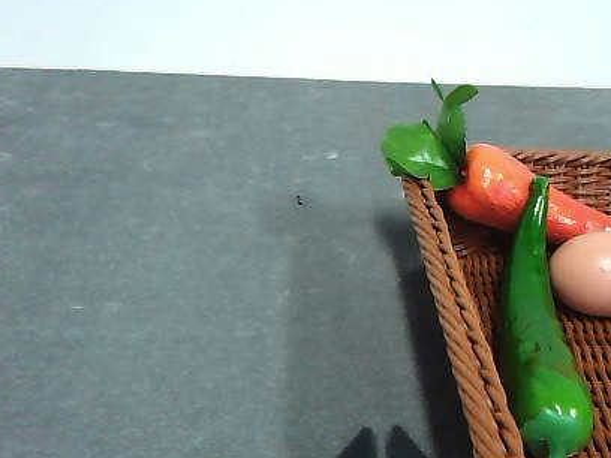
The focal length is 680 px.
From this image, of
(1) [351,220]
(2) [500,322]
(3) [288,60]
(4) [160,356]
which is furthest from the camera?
(3) [288,60]

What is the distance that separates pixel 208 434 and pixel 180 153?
1.028 ft

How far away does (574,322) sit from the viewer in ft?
1.11

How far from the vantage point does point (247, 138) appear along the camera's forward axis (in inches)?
23.41

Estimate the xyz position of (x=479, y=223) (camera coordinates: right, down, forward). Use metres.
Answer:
(0.099, -0.003, 0.382)

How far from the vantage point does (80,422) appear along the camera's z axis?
0.982ft

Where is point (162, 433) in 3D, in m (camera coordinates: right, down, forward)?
(-0.061, 0.087, 0.293)

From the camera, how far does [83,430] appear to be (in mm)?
296

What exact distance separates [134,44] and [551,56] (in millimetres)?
438

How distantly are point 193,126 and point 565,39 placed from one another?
1.341 ft

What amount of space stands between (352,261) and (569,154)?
5.83 inches

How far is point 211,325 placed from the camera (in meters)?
0.36

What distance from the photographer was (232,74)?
0.74 m

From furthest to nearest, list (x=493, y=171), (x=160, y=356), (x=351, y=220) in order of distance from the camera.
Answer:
(x=351, y=220), (x=493, y=171), (x=160, y=356)

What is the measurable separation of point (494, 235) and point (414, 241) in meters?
0.06

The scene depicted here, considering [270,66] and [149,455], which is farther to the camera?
[270,66]

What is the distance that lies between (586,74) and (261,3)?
360 millimetres

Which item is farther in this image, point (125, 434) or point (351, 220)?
point (351, 220)

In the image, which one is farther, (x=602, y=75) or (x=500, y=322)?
(x=602, y=75)

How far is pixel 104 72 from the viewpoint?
2.455ft

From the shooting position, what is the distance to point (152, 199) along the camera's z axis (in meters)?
0.49

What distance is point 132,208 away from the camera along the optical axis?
1.567 feet

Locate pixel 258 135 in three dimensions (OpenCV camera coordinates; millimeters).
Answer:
(-40, -80, 602)
